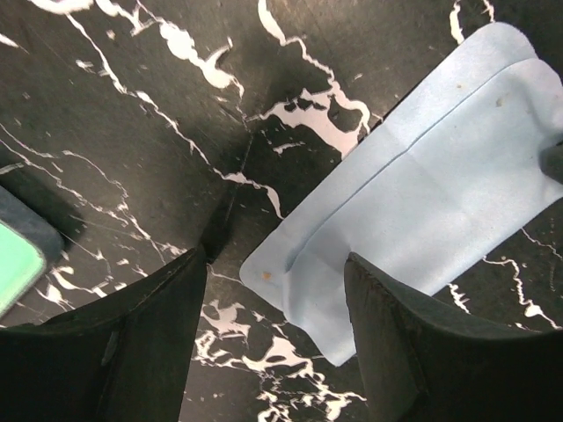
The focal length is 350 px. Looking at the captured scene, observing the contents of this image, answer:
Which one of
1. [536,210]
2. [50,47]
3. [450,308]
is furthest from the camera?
[536,210]

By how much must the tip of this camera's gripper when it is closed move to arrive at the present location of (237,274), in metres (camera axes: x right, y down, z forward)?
(-0.015, 0.009, 0.007)

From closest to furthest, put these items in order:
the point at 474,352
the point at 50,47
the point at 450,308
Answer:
the point at 474,352 → the point at 450,308 → the point at 50,47

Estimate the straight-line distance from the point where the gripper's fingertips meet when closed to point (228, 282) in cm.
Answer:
2.5

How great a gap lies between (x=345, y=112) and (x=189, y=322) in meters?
0.095

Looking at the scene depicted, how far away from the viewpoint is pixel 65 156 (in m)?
0.134

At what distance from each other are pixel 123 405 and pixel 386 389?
63 mm

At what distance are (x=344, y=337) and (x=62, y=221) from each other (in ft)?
0.454

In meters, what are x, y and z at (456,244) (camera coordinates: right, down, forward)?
(0.077, 0.014, 0.146)

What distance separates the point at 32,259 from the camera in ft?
0.447

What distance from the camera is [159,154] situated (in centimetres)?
13.3

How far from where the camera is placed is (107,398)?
0.067 meters

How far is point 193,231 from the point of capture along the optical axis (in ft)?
0.482

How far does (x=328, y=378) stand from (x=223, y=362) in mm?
56

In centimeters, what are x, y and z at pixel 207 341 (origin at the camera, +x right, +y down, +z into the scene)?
(-3.4, 6.4, 17.2)

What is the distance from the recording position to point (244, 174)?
136 millimetres

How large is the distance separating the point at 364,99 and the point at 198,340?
0.135 meters

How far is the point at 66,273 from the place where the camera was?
0.156 metres

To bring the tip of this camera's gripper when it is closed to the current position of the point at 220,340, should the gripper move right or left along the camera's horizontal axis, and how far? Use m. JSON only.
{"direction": "left", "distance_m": 0.026}

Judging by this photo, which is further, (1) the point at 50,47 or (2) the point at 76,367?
(1) the point at 50,47

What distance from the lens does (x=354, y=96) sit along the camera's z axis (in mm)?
124

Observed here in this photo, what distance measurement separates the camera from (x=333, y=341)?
0.169 m

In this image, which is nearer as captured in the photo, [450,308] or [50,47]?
[450,308]

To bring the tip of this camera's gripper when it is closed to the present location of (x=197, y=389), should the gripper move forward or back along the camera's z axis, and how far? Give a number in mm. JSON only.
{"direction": "forward", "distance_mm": 37}

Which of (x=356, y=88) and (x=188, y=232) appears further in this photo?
(x=188, y=232)

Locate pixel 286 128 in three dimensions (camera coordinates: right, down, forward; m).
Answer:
(0.004, -0.032, 0.129)

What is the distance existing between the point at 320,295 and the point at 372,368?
0.195 ft
